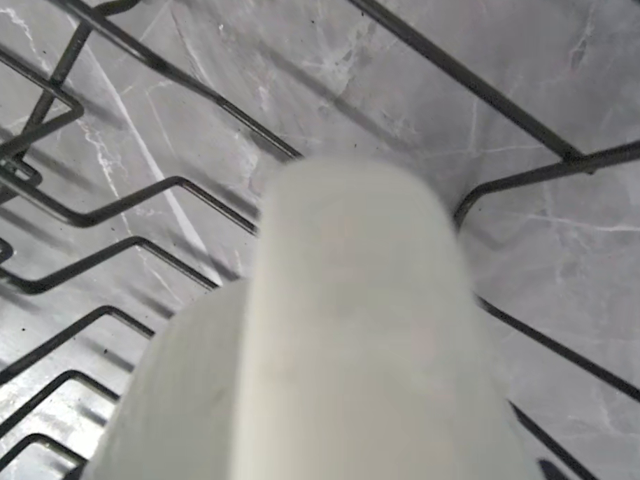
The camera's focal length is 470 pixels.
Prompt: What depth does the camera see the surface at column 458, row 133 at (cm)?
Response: 18.4 cm.

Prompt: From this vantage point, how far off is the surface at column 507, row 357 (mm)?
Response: 201 mm.

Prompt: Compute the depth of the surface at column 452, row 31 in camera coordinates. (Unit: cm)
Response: 17.7 cm.

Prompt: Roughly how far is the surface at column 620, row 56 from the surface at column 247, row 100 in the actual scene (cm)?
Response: 14.6 cm.

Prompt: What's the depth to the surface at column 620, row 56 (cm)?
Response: 18.5 cm.

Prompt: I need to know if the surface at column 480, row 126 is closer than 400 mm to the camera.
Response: Yes.

